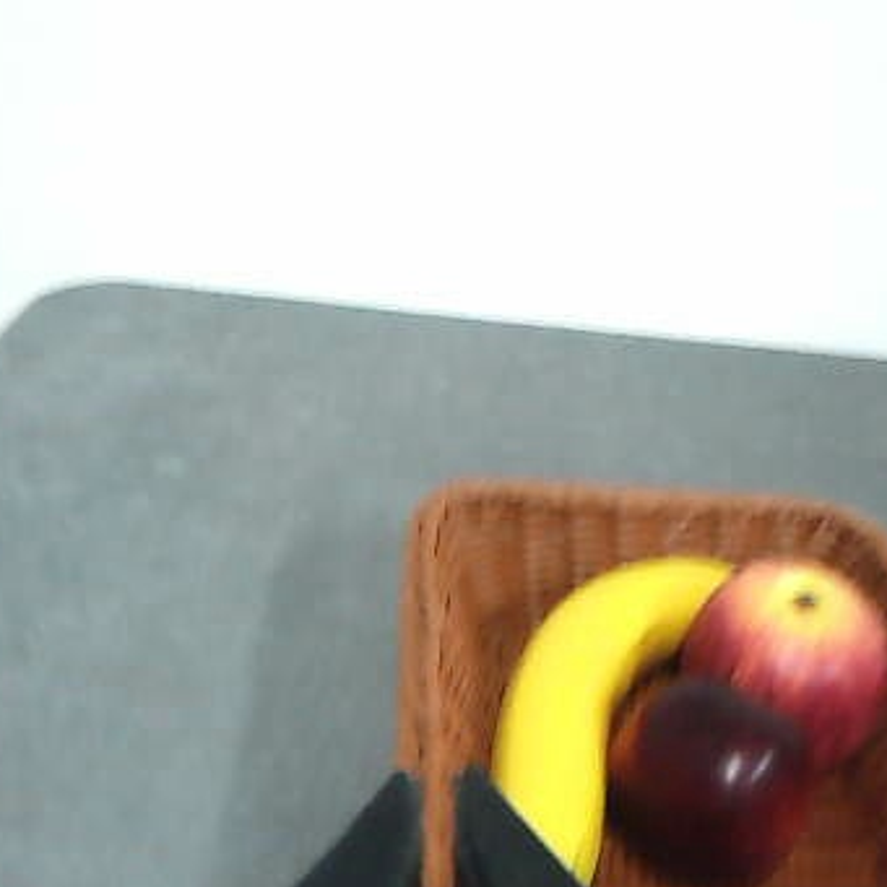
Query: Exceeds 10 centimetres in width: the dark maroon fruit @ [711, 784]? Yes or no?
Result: No.
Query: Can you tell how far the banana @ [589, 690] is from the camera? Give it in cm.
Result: Roughly 40 centimetres.
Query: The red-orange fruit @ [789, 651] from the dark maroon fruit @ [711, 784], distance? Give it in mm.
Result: Roughly 61 millimetres.
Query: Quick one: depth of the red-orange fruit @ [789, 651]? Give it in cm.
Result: Roughly 39 centimetres.
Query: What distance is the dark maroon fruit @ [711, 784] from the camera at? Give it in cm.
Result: Roughly 35 centimetres.
